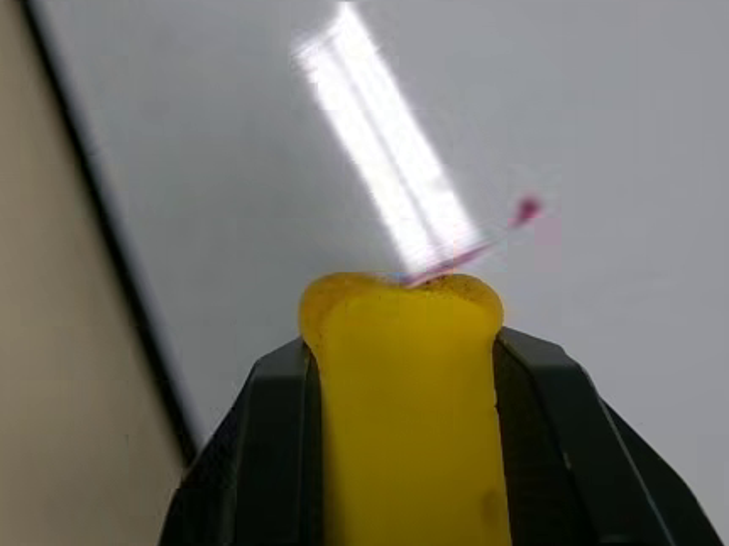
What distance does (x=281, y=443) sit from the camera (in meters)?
0.07

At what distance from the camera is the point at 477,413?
0.09 metres

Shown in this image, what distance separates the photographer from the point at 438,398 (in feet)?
0.29

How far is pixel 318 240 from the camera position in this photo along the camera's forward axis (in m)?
0.12

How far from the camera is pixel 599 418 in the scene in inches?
2.90

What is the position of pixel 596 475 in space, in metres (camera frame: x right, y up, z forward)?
(0.023, -0.020, 0.066)

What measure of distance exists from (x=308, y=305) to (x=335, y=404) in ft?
0.05

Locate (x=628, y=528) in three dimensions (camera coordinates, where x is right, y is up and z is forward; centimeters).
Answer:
(2.4, -2.4, 6.2)

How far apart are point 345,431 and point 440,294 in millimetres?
24

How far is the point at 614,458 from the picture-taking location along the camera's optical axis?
68 mm

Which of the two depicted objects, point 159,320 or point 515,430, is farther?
point 159,320

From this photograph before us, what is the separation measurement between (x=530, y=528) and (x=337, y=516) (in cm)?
2.3

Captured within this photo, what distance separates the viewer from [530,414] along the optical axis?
0.258ft

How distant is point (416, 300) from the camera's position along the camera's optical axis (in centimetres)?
9.6

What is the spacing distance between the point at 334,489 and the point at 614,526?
34 mm

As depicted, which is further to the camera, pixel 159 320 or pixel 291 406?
pixel 159 320

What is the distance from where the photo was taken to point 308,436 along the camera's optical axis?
0.08 meters

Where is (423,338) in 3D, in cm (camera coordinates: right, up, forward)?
(0.8, -0.9, 9.3)

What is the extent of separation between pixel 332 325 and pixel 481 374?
2.2cm

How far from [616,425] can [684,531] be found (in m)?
0.01
